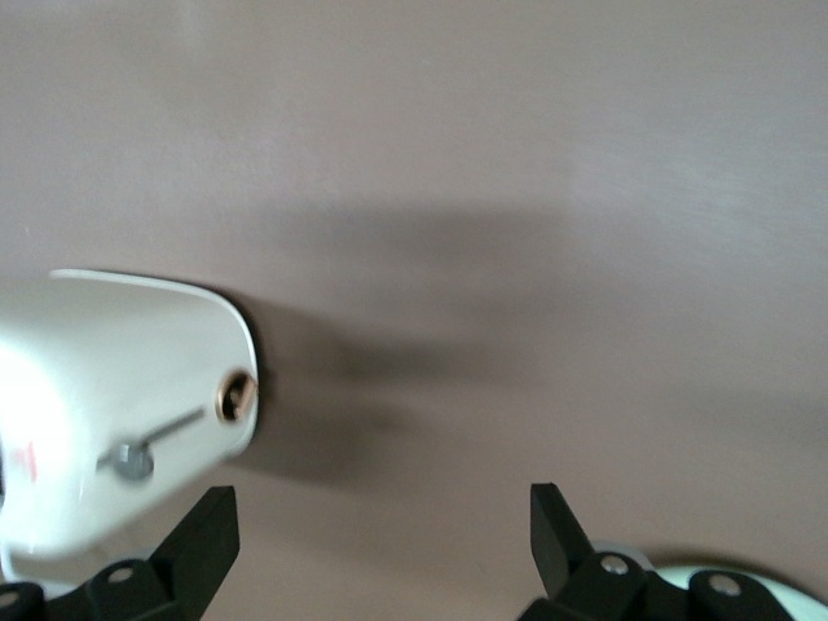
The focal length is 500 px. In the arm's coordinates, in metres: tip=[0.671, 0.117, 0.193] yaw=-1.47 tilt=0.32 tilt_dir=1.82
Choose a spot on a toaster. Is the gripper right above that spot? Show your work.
Toaster: pixel (118, 390)
Going straight down, the gripper lands at: (495, 339)
Offset right in the picture ≈ -0.188 m
Offset up in the picture ≈ -0.007 m
Picture right, in the arm's axes = (cos(yaw), sin(yaw)) = (cos(-1.47), sin(-1.47)) = (0.101, -0.995)
Picture up, in the arm's axes = (-sin(yaw), cos(yaw)) = (0.995, 0.101)
Move = offset right * picture right + offset up * picture up = -0.188 * (0.101, -0.995) + (-0.007) * (0.995, 0.101) = (-0.026, 0.186) m
New position = tip + move = (0.671, 0.117) + (-0.026, 0.186) = (0.645, 0.303) m
Length of the move = sqrt((-0.026)^2 + 0.186^2) = 0.188 m
Lined up (within 0.02 m)? 0.188 >= 0.02, so no
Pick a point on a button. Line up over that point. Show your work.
Button: pixel (127, 458)
Going straight down, the gripper lands at: (495, 339)
Offset right in the picture ≈ -0.178 m
Offset up in the picture ≈ -0.043 m
Picture right, in the arm's axes = (cos(yaw), sin(yaw)) = (cos(-1.47), sin(-1.47)) = (0.101, -0.995)
Picture up, in the arm's axes = (-sin(yaw), cos(yaw)) = (0.995, 0.101)
Move = offset right * picture right + offset up * picture up = -0.178 * (0.101, -0.995) + (-0.043) * (0.995, 0.101) = (-0.061, 0.173) m
New position = tip + move = (0.671, 0.117) + (-0.061, 0.173) = (0.610, 0.290) m
Length of the move = sqrt((-0.061)^2 + 0.173^2) = 0.183 m
Lined up to begin with (within 0.02 m)? 0.183 >= 0.02, so no
